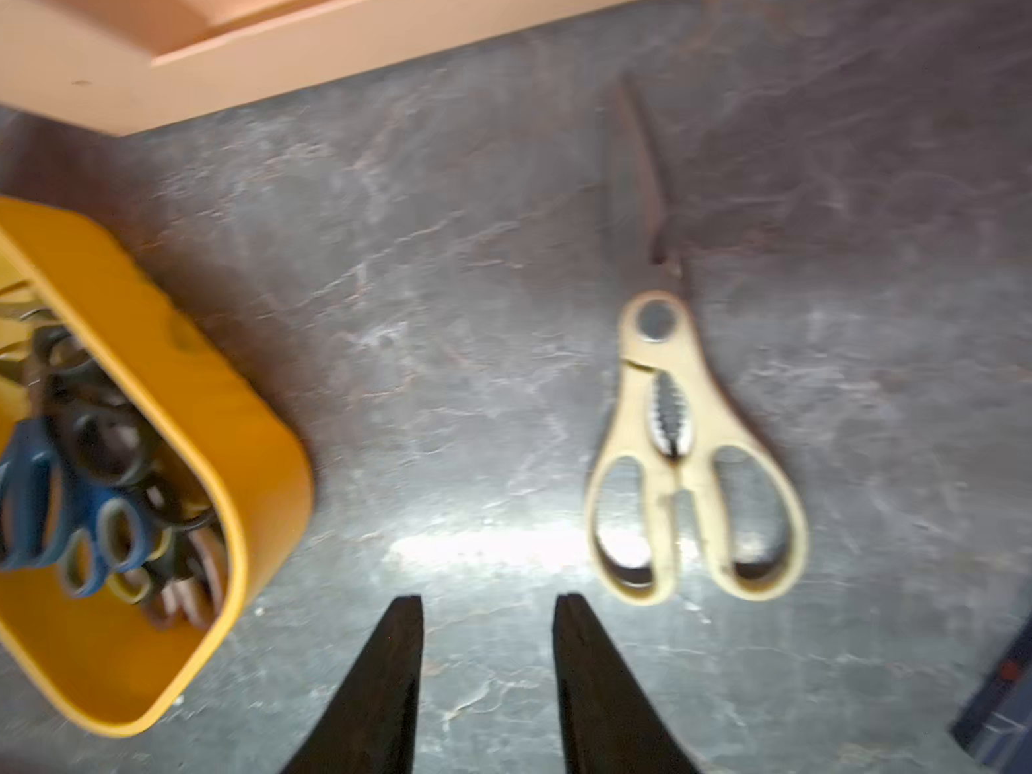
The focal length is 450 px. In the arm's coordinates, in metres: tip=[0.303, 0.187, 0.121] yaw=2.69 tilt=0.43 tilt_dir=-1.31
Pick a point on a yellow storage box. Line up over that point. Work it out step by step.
Yellow storage box: at (95, 679)
Going straight down, the gripper lands at: (555, 456)
Offset right in the picture ≈ -0.222 m
Offset up in the picture ≈ -0.115 m
Picture right, in the arm's axes = (cos(yaw), sin(yaw)) = (cos(2.69), sin(2.69)) = (-0.900, 0.436)
Picture up, in the arm's axes = (-sin(yaw), cos(yaw)) = (-0.436, -0.900)
Move = offset right · picture right + offset up · picture up = -0.222 · (-0.900, 0.436) + (-0.115) · (-0.436, -0.900) = (0.250, 0.007) m
New position = tip + move = (0.303, 0.187) + (0.250, 0.007) = (0.553, 0.194) m
Distance to move = √(0.250² + 0.007²) = 0.250 m
Lined up before moving (within 0.02 m)? 0.250 ≥ 0.02, so no
